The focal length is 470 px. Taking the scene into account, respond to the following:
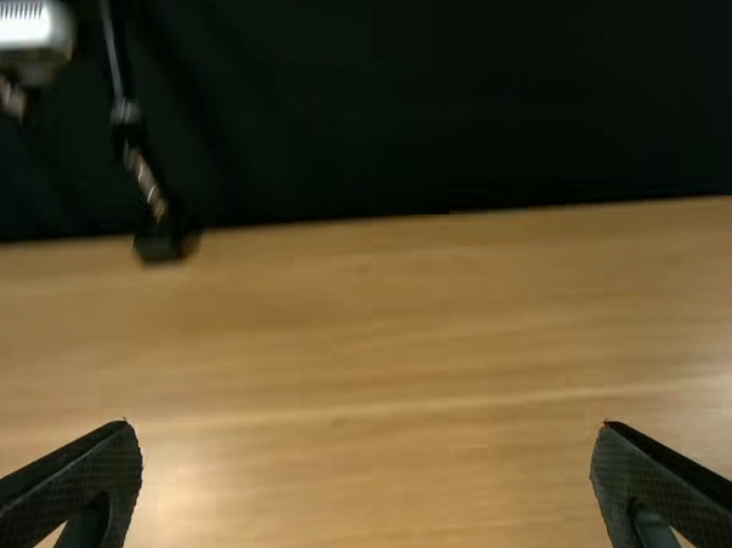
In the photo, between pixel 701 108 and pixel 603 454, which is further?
pixel 701 108

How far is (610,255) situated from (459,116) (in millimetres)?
231

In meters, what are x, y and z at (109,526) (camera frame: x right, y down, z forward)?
(-0.047, 0.046, 0.085)

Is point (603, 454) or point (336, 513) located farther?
point (336, 513)

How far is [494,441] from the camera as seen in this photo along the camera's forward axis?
378 mm

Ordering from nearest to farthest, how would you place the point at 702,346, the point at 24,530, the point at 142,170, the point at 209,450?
the point at 24,530 → the point at 209,450 → the point at 702,346 → the point at 142,170

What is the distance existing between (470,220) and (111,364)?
408 millimetres

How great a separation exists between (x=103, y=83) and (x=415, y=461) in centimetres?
51.5

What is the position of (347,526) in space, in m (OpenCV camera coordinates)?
(-0.013, 0.186, 0.342)

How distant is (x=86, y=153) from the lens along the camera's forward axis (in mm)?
588

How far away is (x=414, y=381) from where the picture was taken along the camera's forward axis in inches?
16.45

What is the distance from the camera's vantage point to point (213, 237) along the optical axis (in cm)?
55.3

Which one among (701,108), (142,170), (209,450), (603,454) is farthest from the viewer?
(701,108)

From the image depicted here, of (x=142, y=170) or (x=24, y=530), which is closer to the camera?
(x=24, y=530)

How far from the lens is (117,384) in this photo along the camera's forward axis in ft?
1.41

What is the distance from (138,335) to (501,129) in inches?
18.37

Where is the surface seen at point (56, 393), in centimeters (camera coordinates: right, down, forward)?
(-28.4, 11.0, 42.6)

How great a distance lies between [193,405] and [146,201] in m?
0.24

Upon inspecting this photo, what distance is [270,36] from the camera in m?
0.50

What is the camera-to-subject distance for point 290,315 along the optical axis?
47.2cm

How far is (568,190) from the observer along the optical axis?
62.7 cm

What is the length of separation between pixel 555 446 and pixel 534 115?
1.228 ft

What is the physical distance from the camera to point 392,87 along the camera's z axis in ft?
1.75
